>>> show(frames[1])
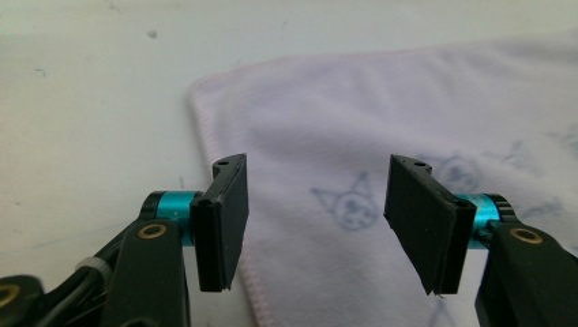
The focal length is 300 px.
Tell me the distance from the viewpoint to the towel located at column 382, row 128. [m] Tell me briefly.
Somewhere near 0.159 m.
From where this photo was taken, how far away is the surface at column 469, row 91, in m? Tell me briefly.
Close to 0.188 m.
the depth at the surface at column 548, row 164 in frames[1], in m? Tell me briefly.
I'd estimate 0.164 m.
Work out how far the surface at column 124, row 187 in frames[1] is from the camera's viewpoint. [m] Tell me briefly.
I'd say 0.120 m.
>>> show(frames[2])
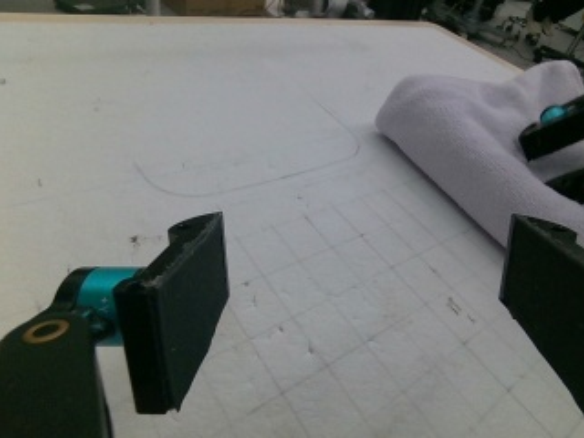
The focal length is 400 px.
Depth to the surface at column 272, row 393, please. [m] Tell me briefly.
Depth: 0.137 m.
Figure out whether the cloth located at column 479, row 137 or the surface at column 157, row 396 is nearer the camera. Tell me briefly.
It's the surface at column 157, row 396.
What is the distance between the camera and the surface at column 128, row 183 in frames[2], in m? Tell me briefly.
0.201 m or so.
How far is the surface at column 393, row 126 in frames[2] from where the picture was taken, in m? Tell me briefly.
0.257 m from the camera.
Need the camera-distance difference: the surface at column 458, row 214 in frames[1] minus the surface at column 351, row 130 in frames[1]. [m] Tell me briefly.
-0.087 m, approximately.
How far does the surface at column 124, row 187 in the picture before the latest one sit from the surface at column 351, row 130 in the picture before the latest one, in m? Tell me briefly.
0.109 m
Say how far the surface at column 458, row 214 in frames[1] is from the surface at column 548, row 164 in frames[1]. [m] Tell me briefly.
Estimated: 0.143 m.
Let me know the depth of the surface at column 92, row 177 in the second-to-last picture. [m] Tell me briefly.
0.121 m, roughly.
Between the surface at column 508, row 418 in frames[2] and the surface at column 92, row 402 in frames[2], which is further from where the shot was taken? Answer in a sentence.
The surface at column 508, row 418 in frames[2] is the more distant one.
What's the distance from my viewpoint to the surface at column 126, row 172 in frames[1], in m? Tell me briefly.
0.124 m.
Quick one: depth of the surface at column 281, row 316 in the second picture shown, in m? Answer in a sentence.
The camera is 0.160 m from the surface at column 281, row 316 in the second picture shown.
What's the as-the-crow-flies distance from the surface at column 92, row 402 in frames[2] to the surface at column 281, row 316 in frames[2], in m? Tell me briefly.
approx 0.114 m
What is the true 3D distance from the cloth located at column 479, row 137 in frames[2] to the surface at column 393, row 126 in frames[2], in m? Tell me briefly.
Approximately 0.057 m.
